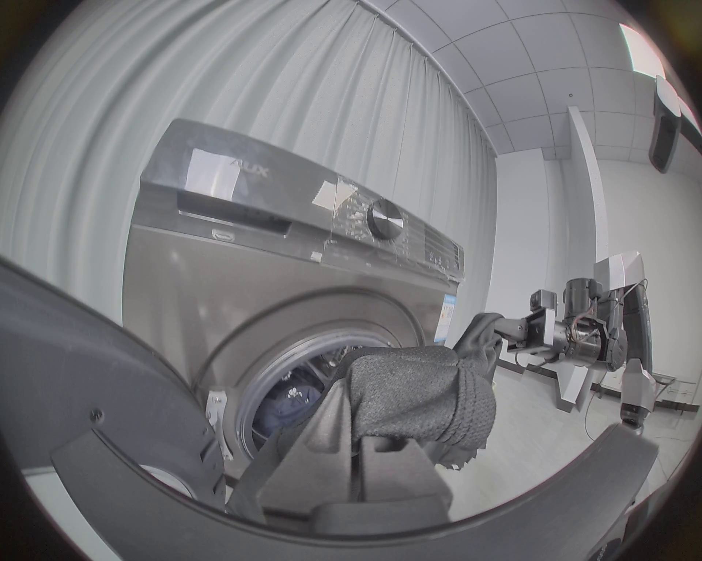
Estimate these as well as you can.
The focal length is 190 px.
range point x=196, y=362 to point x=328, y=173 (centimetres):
27.5
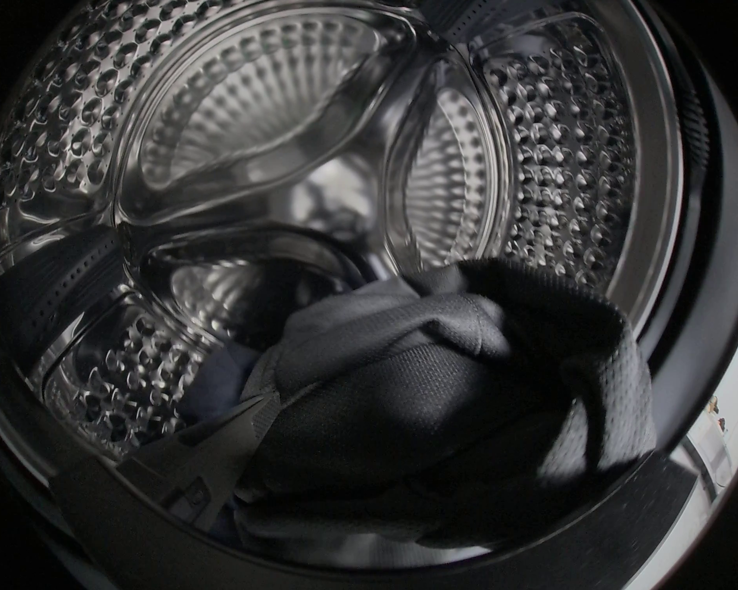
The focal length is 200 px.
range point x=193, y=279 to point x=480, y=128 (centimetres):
41.9
